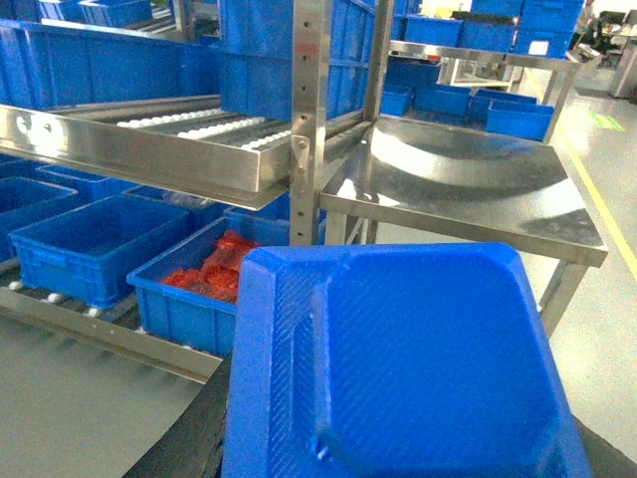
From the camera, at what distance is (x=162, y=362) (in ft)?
3.50

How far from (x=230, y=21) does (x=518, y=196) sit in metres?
0.86

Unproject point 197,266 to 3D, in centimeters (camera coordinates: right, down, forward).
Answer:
(-41.2, 5.5, 127.7)

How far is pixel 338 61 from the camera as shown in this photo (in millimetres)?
1073

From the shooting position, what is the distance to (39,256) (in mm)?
1106

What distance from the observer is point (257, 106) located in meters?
1.13

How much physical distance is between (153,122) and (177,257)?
410mm

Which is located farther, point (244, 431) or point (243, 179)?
point (243, 179)

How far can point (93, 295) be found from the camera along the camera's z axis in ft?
3.63

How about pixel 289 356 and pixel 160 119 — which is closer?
pixel 289 356

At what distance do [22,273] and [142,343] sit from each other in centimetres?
44.3

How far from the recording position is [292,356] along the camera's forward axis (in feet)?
0.23

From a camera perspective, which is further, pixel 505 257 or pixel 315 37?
pixel 315 37

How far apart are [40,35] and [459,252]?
1.01m

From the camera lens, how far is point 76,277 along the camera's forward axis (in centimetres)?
109.7

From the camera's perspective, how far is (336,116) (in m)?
1.19

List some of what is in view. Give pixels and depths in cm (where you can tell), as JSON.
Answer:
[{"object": "empty blue bin", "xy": [86, 244]}, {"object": "bottom shelf", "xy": [109, 333], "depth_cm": 107.0}, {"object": "rack post", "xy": [306, 120], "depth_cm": 73.1}]

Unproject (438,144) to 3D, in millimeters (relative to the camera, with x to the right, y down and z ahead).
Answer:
(321, -302, 1164)
